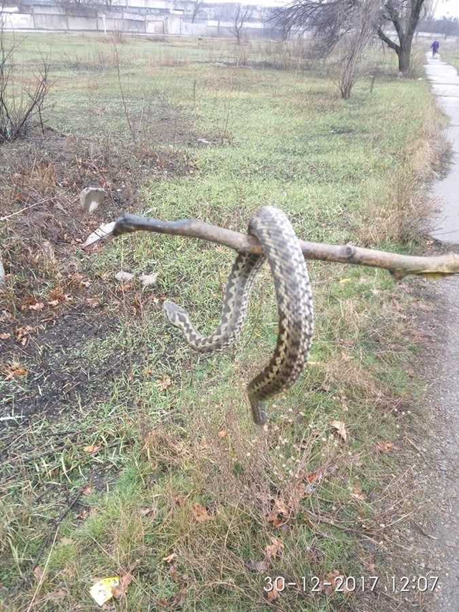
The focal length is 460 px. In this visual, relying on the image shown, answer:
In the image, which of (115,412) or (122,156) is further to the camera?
(122,156)

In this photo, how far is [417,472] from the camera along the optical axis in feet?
10.8

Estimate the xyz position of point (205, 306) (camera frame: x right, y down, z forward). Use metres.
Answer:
(-0.27, 0.00, 5.00)

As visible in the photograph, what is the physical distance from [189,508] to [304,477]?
0.78 meters

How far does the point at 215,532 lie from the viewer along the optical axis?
109 inches

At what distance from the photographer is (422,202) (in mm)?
7020

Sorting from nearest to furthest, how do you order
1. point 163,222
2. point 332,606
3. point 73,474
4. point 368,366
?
point 163,222 < point 332,606 < point 73,474 < point 368,366

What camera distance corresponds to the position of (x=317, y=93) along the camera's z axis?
18.5 metres

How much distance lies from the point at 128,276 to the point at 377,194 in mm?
4693

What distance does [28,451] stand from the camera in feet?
11.1

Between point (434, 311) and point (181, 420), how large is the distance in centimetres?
321

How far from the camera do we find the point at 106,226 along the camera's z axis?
625 centimetres

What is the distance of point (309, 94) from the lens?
18328 mm

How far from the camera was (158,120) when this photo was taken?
508 inches

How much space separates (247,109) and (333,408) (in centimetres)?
1367

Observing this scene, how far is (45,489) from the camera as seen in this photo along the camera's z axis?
3156 mm

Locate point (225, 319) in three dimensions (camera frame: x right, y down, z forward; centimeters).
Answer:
(-1, 5, 157)

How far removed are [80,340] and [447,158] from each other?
9409 mm

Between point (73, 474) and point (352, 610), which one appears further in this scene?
point (73, 474)

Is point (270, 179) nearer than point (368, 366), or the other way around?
point (368, 366)

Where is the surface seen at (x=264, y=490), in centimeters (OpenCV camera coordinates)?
(22, 116, 289)

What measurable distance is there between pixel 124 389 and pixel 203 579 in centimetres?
179

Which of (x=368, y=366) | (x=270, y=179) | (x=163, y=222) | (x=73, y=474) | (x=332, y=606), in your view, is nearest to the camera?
(x=163, y=222)
